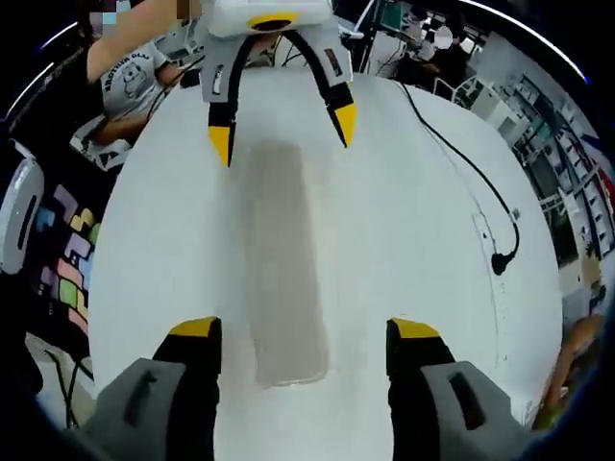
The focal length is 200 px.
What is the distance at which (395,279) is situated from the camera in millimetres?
192

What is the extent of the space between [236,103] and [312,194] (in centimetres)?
12.7

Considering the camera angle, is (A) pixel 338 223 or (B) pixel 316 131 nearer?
(A) pixel 338 223

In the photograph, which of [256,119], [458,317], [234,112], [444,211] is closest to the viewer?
[234,112]

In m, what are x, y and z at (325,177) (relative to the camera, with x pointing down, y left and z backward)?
(-0.065, -0.024, -0.236)

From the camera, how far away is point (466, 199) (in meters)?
0.257

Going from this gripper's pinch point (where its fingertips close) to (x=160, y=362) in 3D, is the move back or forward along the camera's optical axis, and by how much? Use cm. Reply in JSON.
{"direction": "back", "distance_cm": 7.3}

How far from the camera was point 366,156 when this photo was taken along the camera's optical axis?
0.260 meters

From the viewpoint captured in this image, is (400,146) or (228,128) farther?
(400,146)

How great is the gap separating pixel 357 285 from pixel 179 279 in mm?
177

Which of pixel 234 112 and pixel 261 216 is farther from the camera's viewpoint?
pixel 261 216

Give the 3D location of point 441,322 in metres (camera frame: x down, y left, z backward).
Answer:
(0.104, -0.155, -0.175)

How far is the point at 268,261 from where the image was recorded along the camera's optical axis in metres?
0.188

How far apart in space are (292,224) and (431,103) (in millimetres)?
549

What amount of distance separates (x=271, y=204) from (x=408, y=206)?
6.64 inches

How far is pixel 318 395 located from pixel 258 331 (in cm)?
8.3

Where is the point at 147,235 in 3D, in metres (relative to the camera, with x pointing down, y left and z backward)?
(0.005, 0.181, -0.183)

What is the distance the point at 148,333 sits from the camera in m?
0.139

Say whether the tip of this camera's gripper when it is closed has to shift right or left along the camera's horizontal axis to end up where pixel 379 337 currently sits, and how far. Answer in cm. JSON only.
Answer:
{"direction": "right", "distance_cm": 6.0}

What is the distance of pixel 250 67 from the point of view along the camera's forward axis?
37.4 centimetres

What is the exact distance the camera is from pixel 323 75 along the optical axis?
133 millimetres

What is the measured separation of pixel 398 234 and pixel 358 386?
0.550ft

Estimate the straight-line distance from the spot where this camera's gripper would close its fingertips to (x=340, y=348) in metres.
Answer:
0.064

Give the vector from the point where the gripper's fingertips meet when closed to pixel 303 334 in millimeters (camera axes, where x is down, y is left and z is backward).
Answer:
(36, 13, -35)

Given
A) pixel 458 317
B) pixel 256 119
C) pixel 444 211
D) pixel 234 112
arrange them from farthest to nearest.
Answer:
pixel 256 119 > pixel 444 211 > pixel 458 317 > pixel 234 112

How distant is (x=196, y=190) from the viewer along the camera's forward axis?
213 mm

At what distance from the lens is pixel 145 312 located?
0.148m
